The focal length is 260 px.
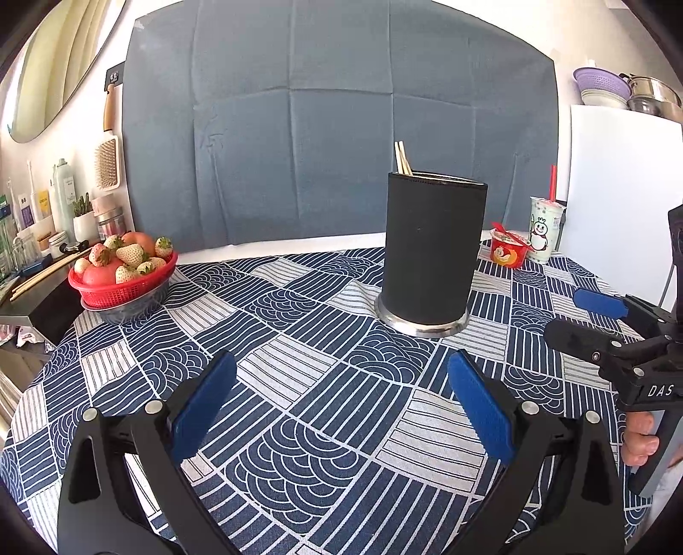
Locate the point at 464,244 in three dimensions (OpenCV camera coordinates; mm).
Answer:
(116, -32, 227)

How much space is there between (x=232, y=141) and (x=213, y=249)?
0.225m

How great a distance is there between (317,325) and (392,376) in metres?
0.104

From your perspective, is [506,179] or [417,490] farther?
[506,179]

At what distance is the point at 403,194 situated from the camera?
9.05 inches

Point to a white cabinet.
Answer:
(619, 179)

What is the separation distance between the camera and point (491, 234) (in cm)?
44.6

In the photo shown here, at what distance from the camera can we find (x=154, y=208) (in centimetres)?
44.0

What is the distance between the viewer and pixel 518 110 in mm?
466

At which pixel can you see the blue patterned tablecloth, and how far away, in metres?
(299, 372), 0.221 metres

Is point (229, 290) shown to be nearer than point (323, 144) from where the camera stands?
Yes

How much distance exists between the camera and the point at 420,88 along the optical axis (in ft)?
1.403

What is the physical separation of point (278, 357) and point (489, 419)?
7.97 inches

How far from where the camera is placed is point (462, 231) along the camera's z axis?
8.67 inches

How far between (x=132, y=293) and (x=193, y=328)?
0.088 meters

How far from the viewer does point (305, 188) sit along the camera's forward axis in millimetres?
489

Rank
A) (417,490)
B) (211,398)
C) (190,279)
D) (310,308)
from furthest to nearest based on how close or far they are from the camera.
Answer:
(190,279) → (310,308) → (417,490) → (211,398)

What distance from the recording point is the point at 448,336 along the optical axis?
0.859 ft

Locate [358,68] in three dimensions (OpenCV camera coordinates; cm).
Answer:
(3.6, -41.0, 39.5)

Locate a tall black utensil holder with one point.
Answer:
(433, 252)
